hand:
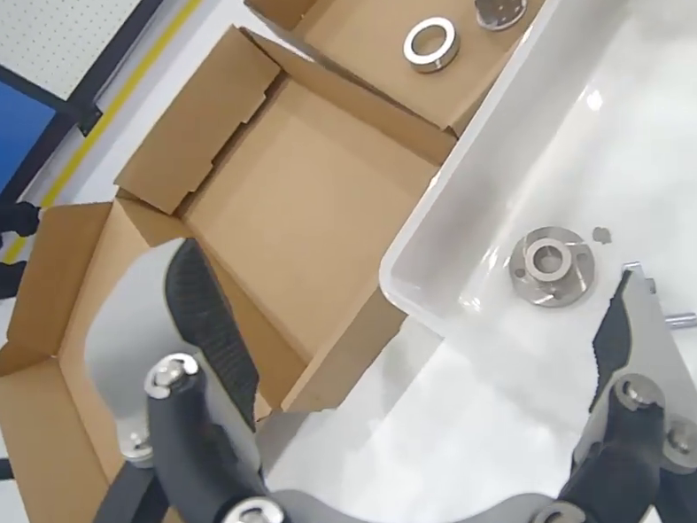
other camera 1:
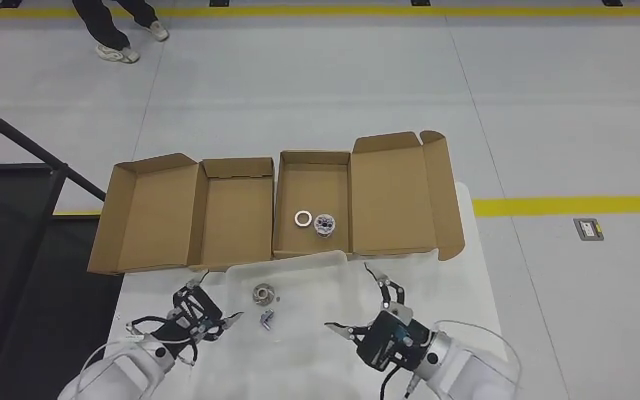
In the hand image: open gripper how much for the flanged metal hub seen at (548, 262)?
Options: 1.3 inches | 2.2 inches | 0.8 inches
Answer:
2.2 inches
